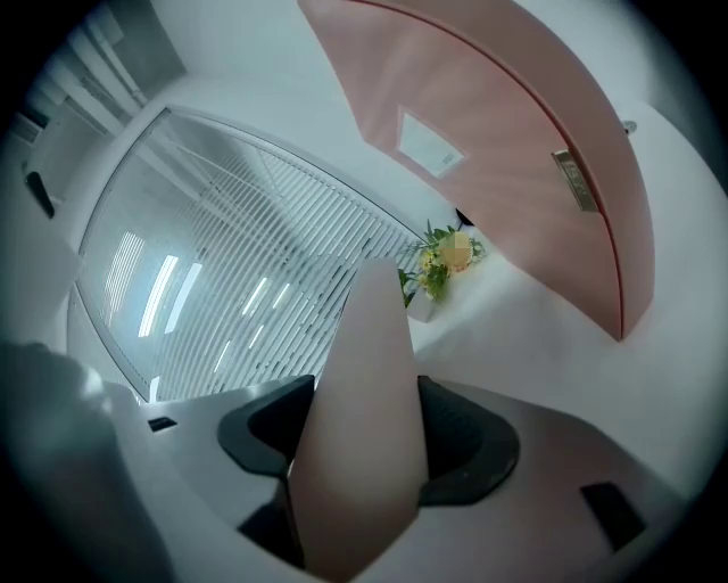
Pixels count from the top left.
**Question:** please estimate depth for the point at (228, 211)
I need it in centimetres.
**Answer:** It's 43.9 cm away.

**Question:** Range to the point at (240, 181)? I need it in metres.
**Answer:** The point at (240, 181) sits about 0.446 m away.

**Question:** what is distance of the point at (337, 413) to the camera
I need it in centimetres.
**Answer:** Around 6.8 cm.

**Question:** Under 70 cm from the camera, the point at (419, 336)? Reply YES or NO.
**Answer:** YES

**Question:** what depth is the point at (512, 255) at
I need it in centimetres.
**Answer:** Roughly 21.1 cm.

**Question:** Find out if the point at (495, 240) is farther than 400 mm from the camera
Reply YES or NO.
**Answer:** NO

